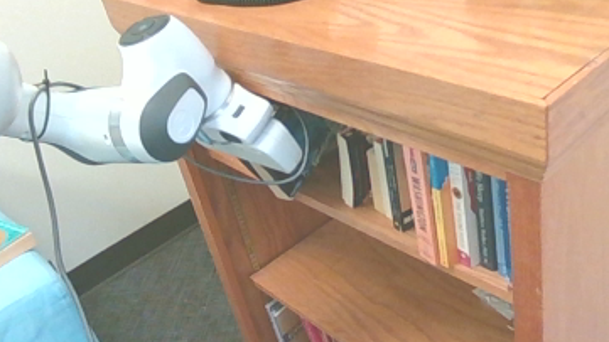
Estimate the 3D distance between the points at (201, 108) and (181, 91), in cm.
3.6
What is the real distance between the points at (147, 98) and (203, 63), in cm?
9.3
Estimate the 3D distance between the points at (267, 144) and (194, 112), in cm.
11.2
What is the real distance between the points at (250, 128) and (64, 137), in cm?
21.7
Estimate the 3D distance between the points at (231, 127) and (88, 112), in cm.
16.9
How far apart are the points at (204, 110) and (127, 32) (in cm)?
12.6
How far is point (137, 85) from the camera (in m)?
0.758
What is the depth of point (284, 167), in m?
0.888
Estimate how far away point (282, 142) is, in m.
0.877
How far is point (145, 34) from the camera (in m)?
0.767
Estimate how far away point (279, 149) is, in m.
0.874
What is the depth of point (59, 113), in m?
0.774
